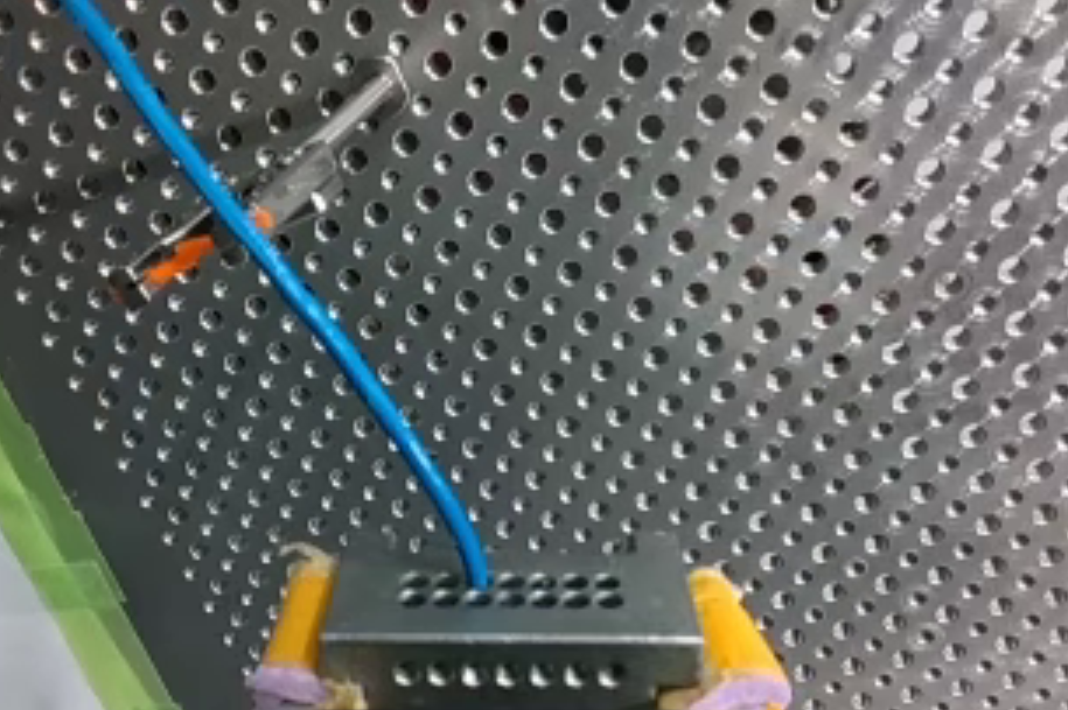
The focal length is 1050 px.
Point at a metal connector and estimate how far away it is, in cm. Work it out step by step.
Pixel: (576, 655)
Endpoints: (323, 633), (698, 628)
Size in the image = √((698 - 323)² + (633 - 628)²) = 375 px
Actual size ≈ 4.0 cm
Distance from the camera = focal length · actual size / size in the image = 1050 · 4.0 / 375 = 11.2 cm
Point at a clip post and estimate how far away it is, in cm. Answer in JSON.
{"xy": [274, 187], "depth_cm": 22.8}
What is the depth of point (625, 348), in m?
0.387
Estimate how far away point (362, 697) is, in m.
0.116
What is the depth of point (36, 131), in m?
0.379
